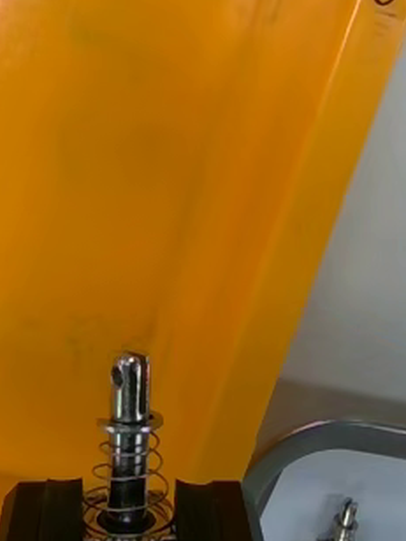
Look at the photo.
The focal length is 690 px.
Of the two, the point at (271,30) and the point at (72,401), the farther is the point at (72,401).
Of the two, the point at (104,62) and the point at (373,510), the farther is the point at (373,510).
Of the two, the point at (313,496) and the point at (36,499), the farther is the point at (313,496).
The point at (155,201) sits 241 mm from the camera.
